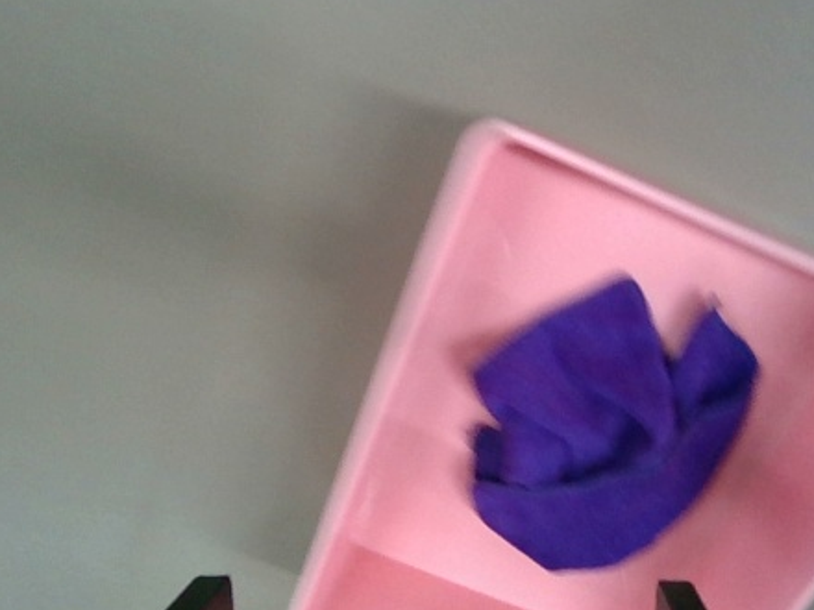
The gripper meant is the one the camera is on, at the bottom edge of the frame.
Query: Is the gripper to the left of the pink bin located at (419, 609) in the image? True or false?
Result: False
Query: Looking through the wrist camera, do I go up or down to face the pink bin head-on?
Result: Down
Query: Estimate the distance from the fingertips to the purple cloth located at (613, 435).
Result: Roughly 267 mm
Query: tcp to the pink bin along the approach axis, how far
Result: Roughly 294 mm
